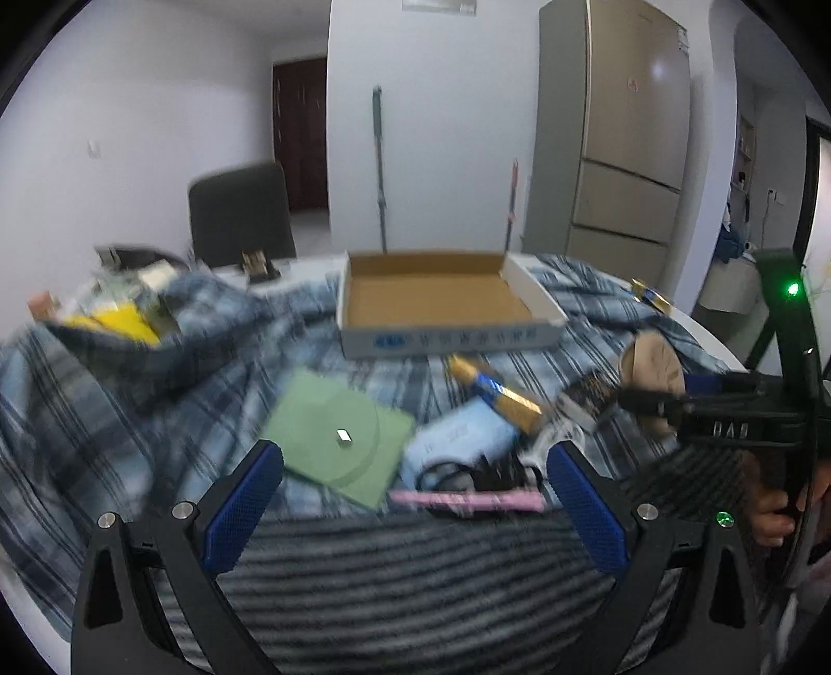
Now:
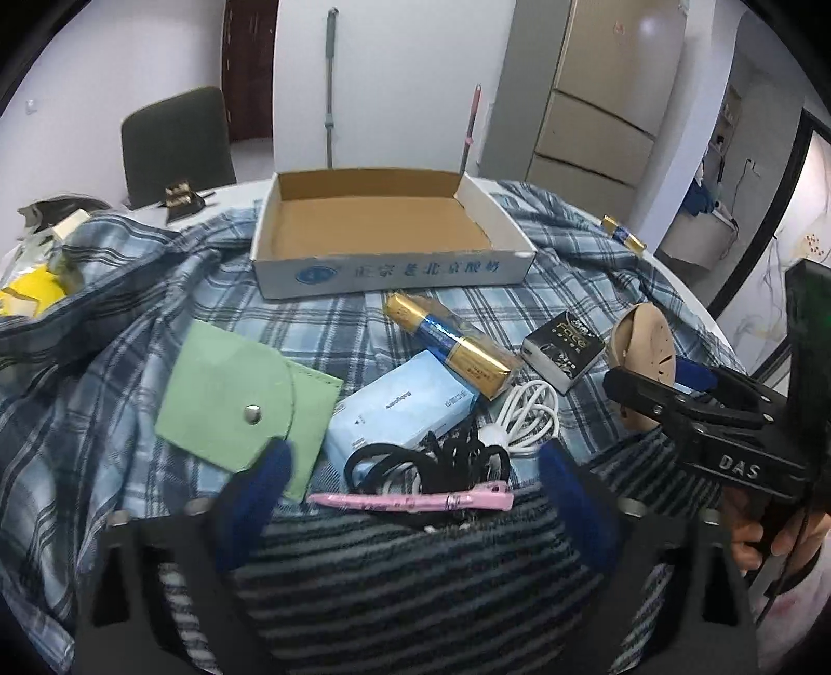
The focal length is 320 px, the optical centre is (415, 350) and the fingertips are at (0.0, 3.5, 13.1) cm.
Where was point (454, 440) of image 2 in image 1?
[499, 459]
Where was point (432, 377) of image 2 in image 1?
[483, 418]
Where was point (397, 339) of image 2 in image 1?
[455, 391]
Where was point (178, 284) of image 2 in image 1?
[275, 342]
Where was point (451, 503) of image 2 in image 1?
[496, 503]
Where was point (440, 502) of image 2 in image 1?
[488, 500]
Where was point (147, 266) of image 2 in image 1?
[246, 324]
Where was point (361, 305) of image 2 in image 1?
[425, 365]
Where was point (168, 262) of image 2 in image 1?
[259, 322]
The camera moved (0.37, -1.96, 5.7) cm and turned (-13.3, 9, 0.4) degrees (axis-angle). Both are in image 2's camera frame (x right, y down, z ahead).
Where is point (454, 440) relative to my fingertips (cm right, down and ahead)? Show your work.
In image 1: (499, 459)
Lens distortion: too large to triangulate
Estimated depth ~ 14.1 cm
Right of the camera ~ 1.8 cm
Down from the camera ~ 4.1 cm
From the fingertips = (right, down, depth) - fingertips = (1.8, 4.1, 14.1) - (0.0, 3.5, 13.1) = (1.8, 0.6, 1.0) cm
Between the fingers? maybe
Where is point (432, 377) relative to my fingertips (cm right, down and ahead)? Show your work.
In image 1: (483, 418)
Lens distortion: small
Without the rotation = (483, 418) rotated by (13.3, -9, -0.4) degrees = (431, 342)
Parallax in y = 342 - 377 = -35 px
Pixels from centre = 342 - 350 = -8 px
Depth = (focal length * move down - pixels from centre * move ahead) / parallax = (320 * (-1.96) - (-8) * 5.7) / (-35) = (-627.2 - (-45.6)) / (-35) = -581.6 / (-35) = 16.6 cm
Right of the camera = (x - centre x) * depth / focal length = (432 - 415) * 16.6 / 320 = 0.9 cm
Down from the camera = (y - centre y) * depth / focal length = (377 - 350) * 16.6 / 320 = 1.4 cm
From the fingertips = (right, down, depth) - fingertips = (0.9, 1.4, 16.6) - (0.0, 3.5, 13.1) = (0.9, -2.1, 3.5) cm
Between the fingers? no
